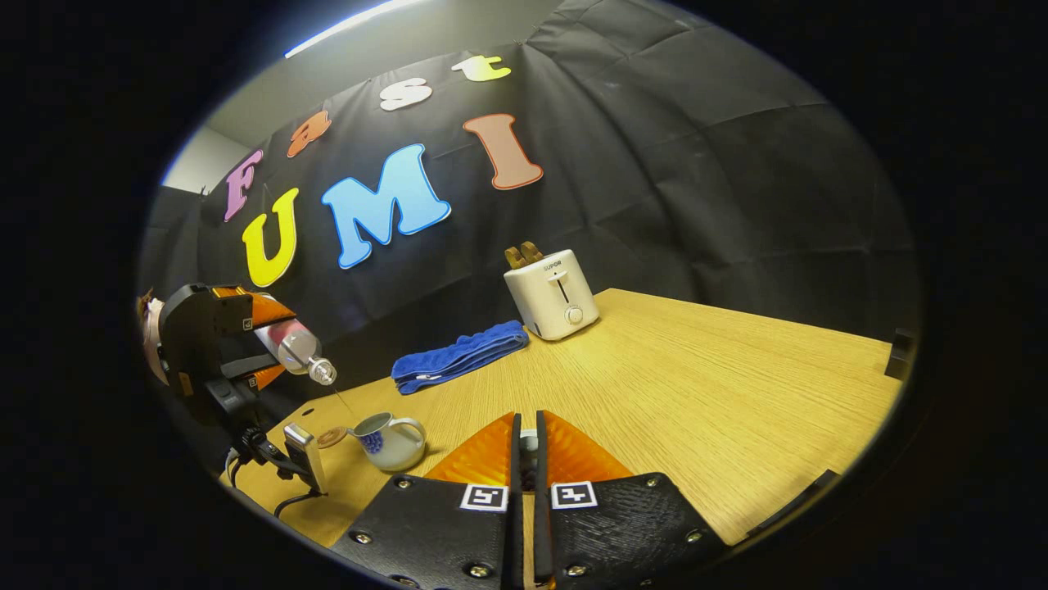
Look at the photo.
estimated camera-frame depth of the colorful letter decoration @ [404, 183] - 62.5 cm
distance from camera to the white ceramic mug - 21.2 cm
